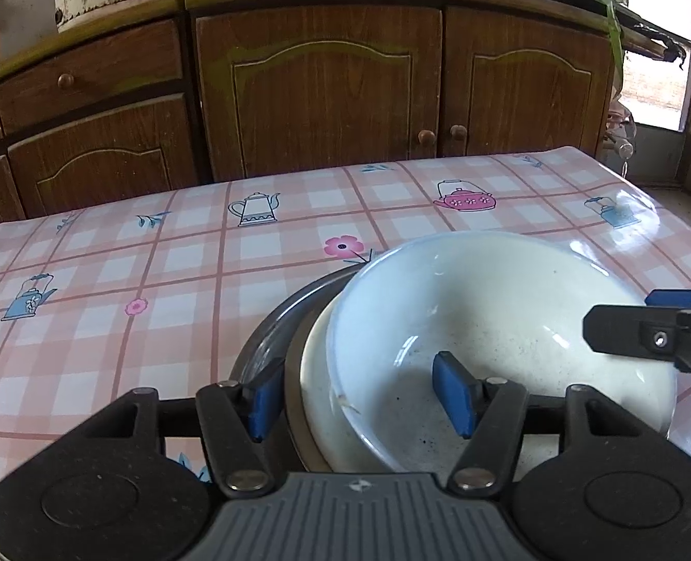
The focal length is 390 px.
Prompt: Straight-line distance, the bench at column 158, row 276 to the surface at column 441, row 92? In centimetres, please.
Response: About 49.6 centimetres.

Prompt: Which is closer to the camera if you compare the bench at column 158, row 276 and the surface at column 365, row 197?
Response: It's the bench at column 158, row 276.

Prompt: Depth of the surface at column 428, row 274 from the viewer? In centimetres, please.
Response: Around 14.3 centimetres.

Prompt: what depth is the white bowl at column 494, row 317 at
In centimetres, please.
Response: Maybe 15.2 centimetres.

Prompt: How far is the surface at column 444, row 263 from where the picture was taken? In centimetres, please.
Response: Looks like 14.4 centimetres.

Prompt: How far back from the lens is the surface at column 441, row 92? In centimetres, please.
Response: Roughly 54.7 centimetres.

